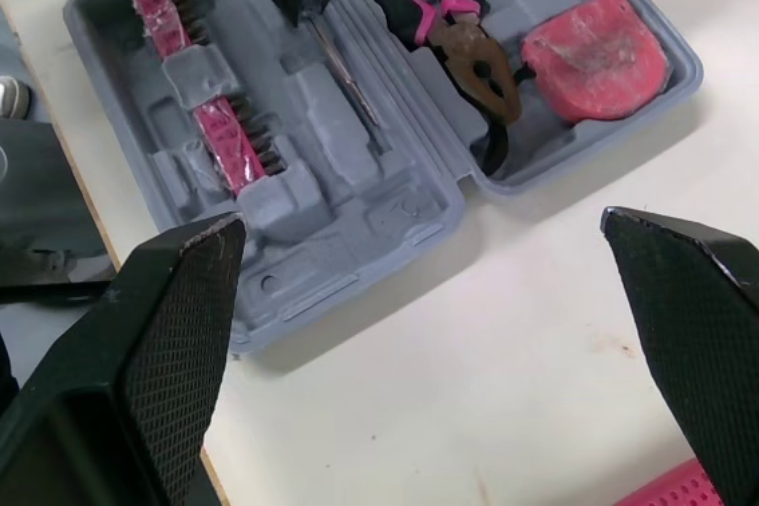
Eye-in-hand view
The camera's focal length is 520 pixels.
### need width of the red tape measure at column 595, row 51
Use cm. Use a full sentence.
To fit around the red tape measure at column 595, row 51, the fingers should spread 5.9 centimeters.

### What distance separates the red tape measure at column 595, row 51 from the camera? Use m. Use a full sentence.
The camera sees the red tape measure at column 595, row 51 at a depth of 0.237 meters.

